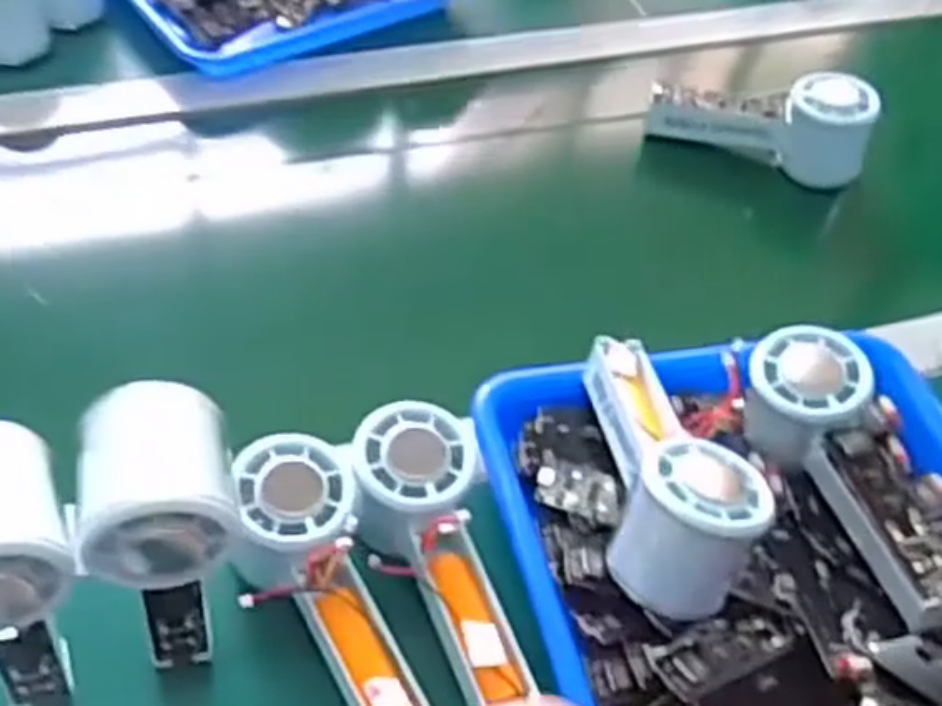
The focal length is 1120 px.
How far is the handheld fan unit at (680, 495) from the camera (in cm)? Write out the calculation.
Opposite edges: (593, 340), (770, 528)
Actual size: about 11.9 cm
Apparent size = sqrt((770 - 593)^2 + (528 - 340)^2) = 258 px
Distance from the camera = focal length * actual size / apparent size = 1120 * 11.9 / 258 = 51.7 cm
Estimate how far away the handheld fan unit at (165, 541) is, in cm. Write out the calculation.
Opposite edges: (171, 380), (158, 668)
Actual size: about 11.8 cm
Apparent size = sqrt((171 - 158)^2 + (668 - 380)^2) = 288 px
Distance from the camera = focal length * actual size / apparent size = 1120 * 11.8 / 288 = 45.9 cm
